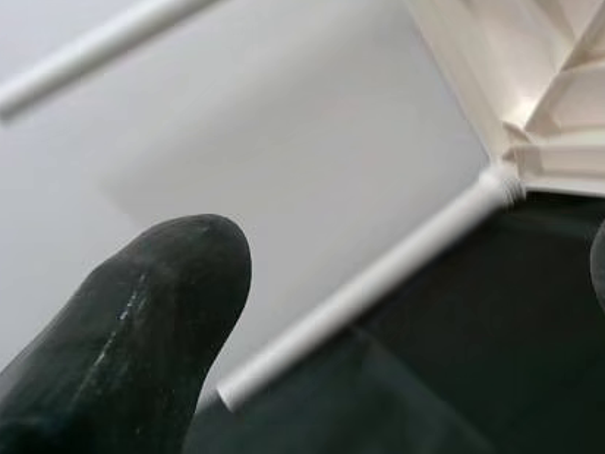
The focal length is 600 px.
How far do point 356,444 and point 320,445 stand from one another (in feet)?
0.129

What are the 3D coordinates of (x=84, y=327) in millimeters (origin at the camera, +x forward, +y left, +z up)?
(68, 23, -11)

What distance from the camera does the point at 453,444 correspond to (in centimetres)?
38.9

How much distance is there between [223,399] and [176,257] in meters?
0.585

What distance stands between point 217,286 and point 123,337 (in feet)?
0.089

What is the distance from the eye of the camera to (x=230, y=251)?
0.321ft

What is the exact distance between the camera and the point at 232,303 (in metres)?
0.098

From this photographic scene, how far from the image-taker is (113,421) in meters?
0.064

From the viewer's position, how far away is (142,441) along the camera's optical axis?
70mm

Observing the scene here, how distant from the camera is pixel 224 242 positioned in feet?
0.315

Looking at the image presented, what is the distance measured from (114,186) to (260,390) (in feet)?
0.823

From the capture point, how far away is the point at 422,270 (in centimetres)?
65.5

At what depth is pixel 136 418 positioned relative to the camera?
6.9cm

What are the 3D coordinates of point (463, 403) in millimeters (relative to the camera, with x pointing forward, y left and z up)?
(420, -115, -126)

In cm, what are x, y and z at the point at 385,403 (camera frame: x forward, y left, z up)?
(47.8, -6.8, -14.1)

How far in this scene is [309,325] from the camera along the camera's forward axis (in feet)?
2.087
